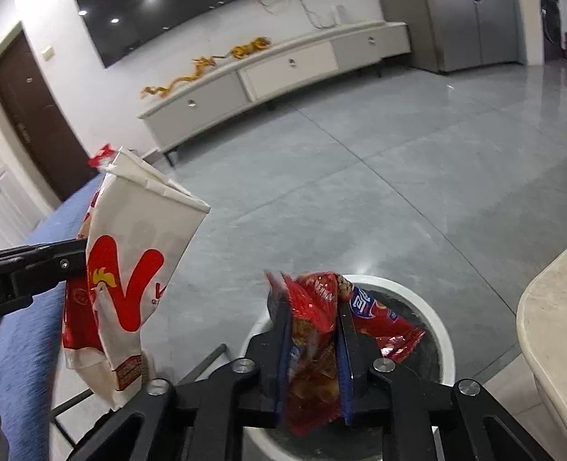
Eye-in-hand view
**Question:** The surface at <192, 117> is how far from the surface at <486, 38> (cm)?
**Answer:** ~206.4 centimetres

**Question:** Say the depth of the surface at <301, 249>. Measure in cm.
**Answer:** ~76.9 centimetres

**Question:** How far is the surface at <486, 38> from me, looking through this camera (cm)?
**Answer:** ~121.8 centimetres

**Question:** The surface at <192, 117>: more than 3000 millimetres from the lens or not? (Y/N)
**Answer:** N

